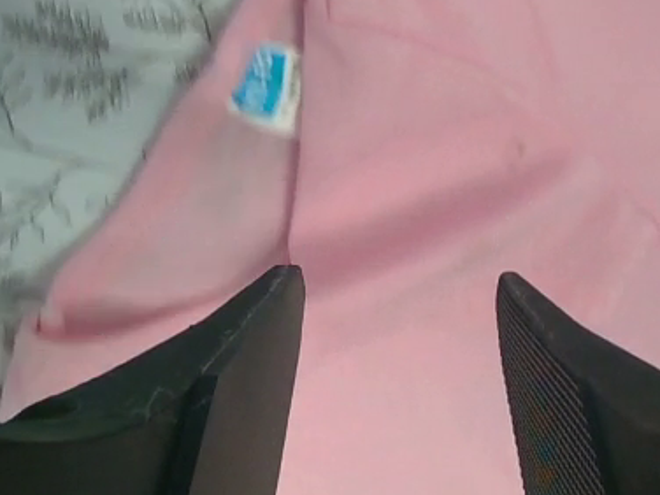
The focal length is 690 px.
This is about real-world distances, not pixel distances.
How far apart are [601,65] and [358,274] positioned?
0.121 metres

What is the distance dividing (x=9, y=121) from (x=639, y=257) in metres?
0.253

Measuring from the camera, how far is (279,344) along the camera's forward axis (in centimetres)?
13.0

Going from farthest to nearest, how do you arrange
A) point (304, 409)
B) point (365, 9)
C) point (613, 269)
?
point (613, 269) > point (304, 409) > point (365, 9)

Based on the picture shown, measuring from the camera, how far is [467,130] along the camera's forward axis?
0.789ft

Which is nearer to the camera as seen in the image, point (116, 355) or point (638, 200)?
point (116, 355)

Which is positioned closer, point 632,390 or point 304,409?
point 632,390

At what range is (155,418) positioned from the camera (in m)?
0.074

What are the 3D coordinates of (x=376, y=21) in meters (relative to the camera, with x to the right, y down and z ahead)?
(0.015, -0.071, 0.212)

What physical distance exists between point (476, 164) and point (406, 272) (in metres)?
0.048

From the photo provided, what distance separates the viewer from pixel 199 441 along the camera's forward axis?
0.081 metres

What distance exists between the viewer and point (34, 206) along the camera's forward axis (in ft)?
0.663

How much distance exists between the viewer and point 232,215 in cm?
22.4

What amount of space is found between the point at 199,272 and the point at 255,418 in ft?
0.405

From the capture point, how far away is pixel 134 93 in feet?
0.649

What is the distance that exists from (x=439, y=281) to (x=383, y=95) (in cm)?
7.9

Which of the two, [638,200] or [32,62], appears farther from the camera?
[638,200]

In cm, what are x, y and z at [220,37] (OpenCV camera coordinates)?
(-3.1, -6.1, 19.9)

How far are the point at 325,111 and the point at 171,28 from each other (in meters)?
0.053

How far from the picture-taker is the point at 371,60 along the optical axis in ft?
0.711

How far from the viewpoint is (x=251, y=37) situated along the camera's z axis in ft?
0.661

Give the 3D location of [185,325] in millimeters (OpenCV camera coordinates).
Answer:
(-47, 25, 235)

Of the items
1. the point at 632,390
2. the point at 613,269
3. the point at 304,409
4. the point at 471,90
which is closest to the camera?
the point at 632,390
